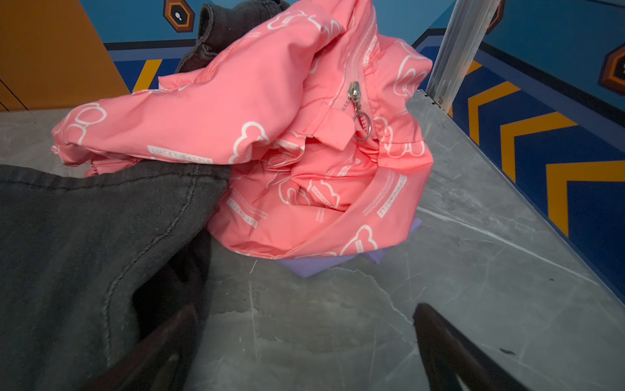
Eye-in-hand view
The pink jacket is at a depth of 0.160 m.
